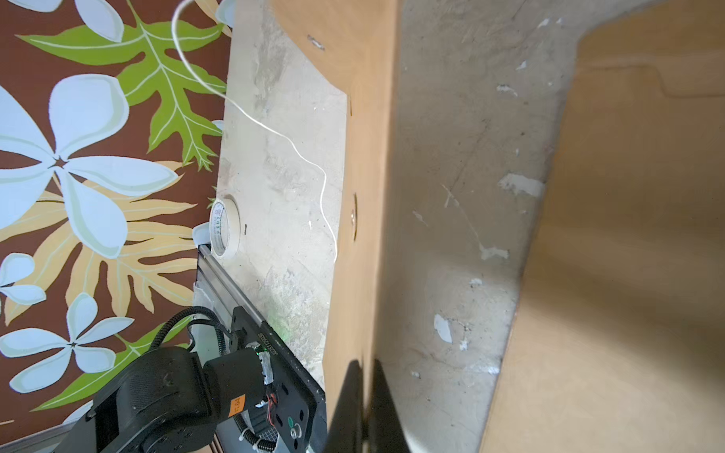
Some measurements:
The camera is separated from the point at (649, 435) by 0.12 metres.
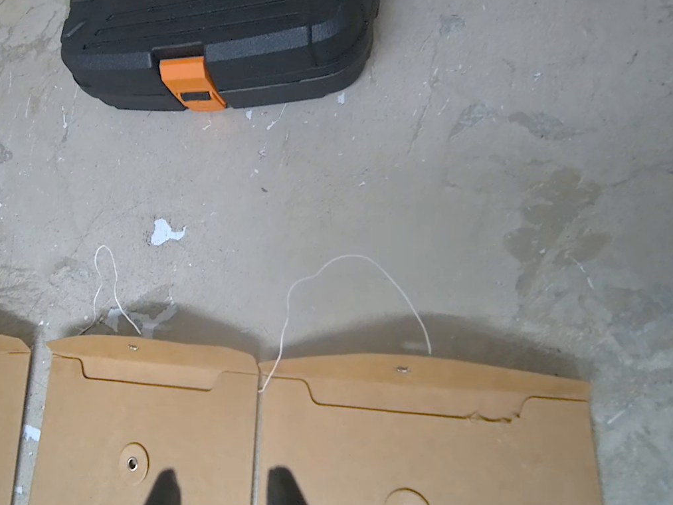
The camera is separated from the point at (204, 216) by 0.33 metres.
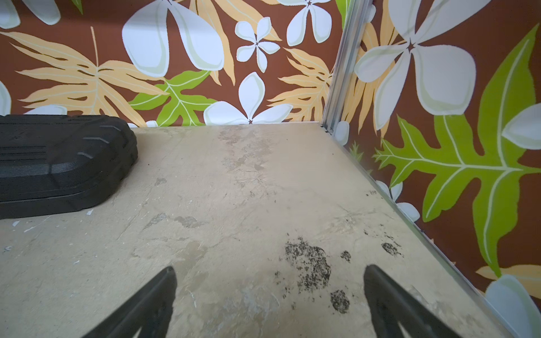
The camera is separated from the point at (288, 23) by 0.39 metres.
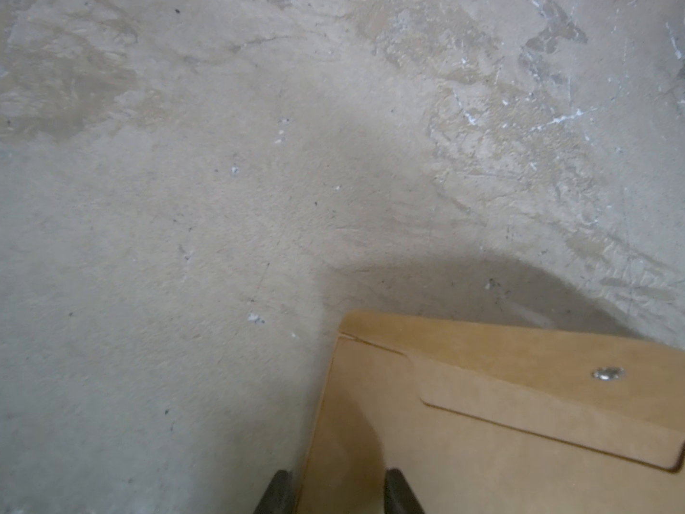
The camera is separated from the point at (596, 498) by 0.12 metres.
